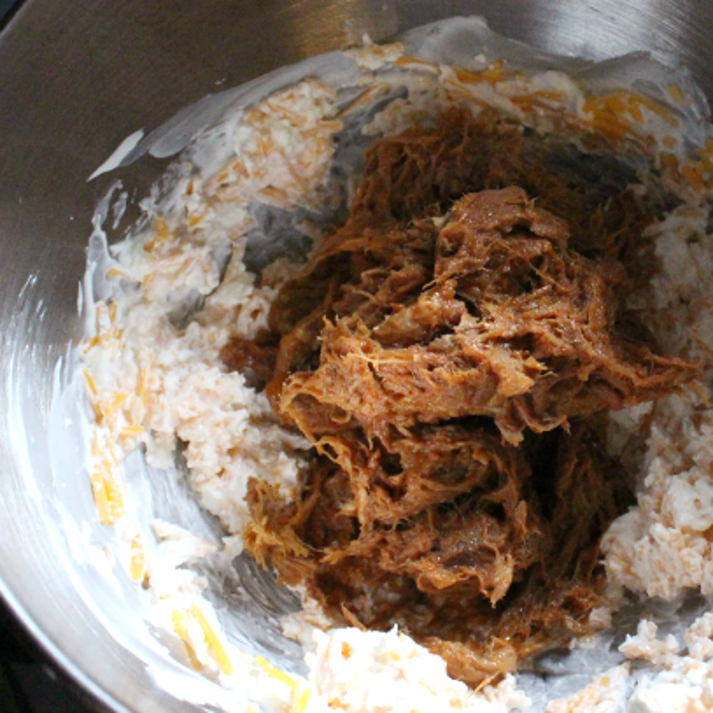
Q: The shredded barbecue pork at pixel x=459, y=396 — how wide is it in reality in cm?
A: Looks like 11 centimetres.
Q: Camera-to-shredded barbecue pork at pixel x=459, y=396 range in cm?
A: Looks like 29 centimetres.
